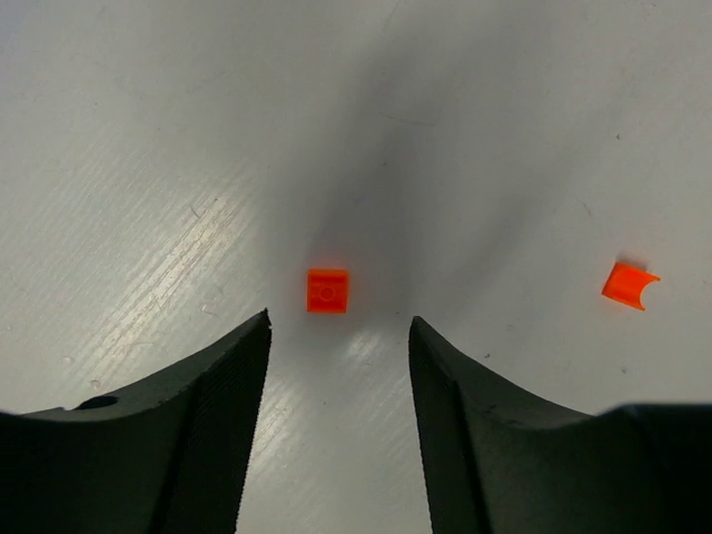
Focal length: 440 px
What distance is there between the point at x=590, y=178 and the point at x=418, y=20 (mm)? Just the number.
Answer:
94
What distance is there between the point at x=82, y=223 and the point at x=336, y=278 (mm)? Just the number.
Answer:
101
What distance is there between the point at x=532, y=468 and the point at x=361, y=52 (mm)? Just the number.
Answer:
153
So how far away from us is the point at x=336, y=278 in this picture (mm)? Just the number.
Answer:
174
camera to the point at x=325, y=225 distance pls
[mm] Just the number.
Answer:
175
